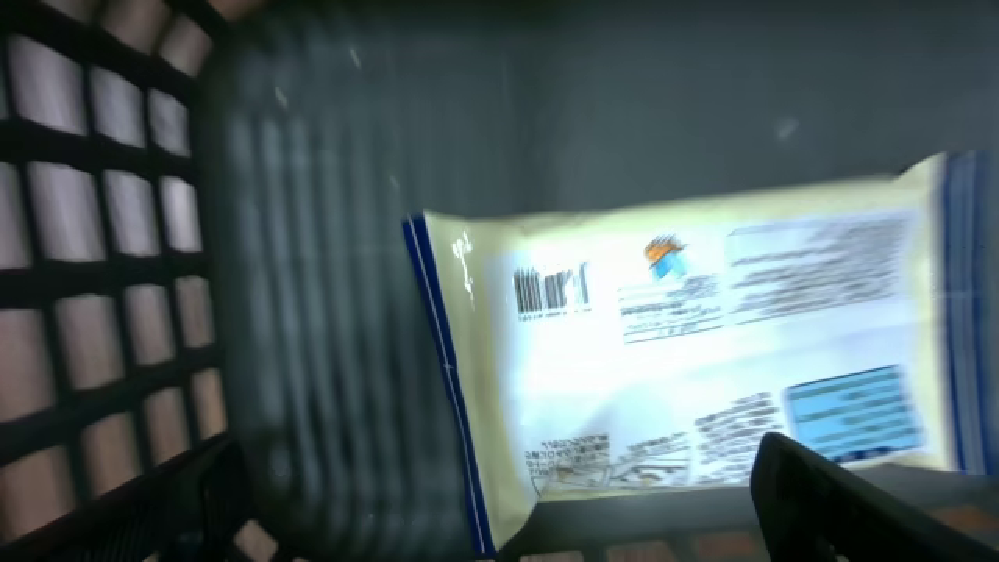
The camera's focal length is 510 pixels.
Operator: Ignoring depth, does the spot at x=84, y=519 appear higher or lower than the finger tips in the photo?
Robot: lower
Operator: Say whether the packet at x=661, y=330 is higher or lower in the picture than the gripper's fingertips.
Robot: higher
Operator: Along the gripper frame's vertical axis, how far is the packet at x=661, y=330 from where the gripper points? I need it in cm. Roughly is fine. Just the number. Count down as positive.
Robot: 4
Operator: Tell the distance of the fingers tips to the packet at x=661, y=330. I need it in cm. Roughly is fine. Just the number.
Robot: 13
